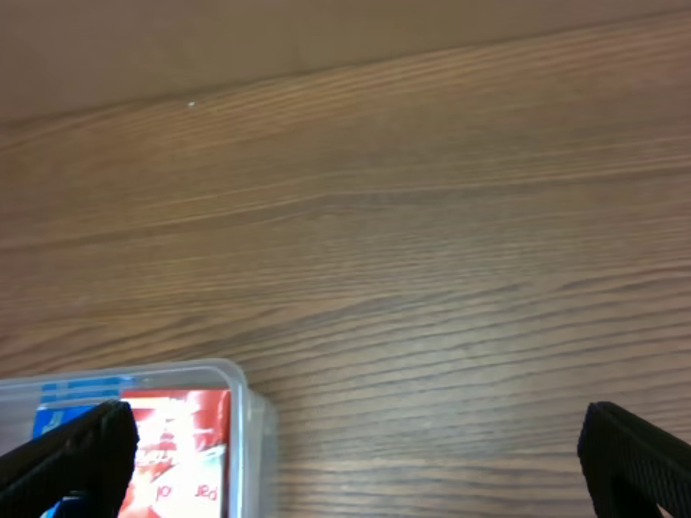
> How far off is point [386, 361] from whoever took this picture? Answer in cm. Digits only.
35.7
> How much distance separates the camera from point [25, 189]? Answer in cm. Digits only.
49.7
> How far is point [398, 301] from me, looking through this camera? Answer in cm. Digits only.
37.4
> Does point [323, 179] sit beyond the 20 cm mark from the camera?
Yes
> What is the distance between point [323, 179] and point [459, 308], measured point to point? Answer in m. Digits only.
0.172
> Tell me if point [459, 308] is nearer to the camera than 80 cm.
Yes
